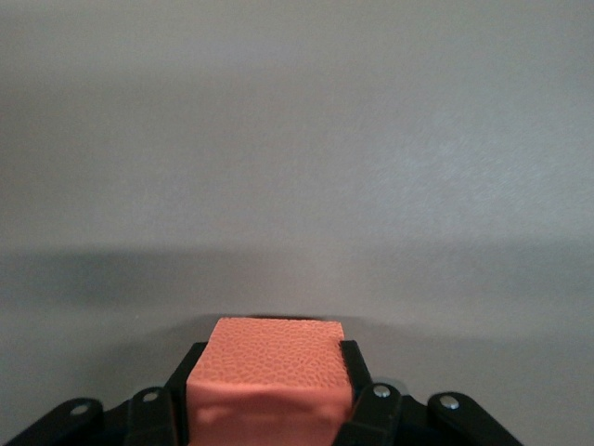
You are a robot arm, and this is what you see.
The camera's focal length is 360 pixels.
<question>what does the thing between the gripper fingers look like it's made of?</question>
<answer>maybe foam or soft plastic</answer>
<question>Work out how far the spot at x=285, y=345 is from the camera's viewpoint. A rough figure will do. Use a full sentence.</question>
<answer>The camera is separated from the spot at x=285, y=345 by 152 mm.</answer>
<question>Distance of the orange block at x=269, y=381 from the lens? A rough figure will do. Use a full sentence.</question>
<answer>The camera's distance to the orange block at x=269, y=381 comes out to 126 mm.</answer>
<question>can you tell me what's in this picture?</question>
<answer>a black gripper is holding an orange block with a bumpy textured top in front of a plain grey surface.</answer>
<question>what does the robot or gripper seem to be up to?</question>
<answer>it seems to be picking up or moving a block.</answer>
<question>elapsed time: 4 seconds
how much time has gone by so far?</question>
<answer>4 seconds have gone by.</answer>
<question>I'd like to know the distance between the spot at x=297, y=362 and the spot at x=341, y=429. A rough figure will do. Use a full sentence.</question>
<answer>The real-world distance between the spot at x=297, y=362 and the spot at x=341, y=429 is approximately 50 mm.</answer>
